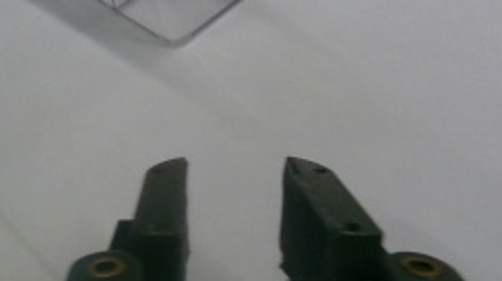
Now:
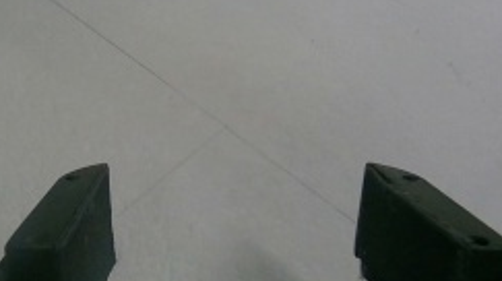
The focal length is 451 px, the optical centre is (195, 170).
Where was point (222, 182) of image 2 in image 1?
out of view
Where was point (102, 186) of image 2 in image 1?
on the gripper
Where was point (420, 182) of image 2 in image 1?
on the gripper
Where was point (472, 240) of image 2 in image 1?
on the gripper
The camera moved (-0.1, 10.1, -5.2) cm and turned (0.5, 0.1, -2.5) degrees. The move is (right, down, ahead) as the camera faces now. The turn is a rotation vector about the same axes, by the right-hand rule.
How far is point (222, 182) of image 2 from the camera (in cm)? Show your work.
Match in image 1: out of view, so can't triangulate
Depth ≈ 15.8 cm
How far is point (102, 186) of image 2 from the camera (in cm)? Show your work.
Match in image 1: it moves with the camera, so can't triangulate
Depth ≈ 9.3 cm
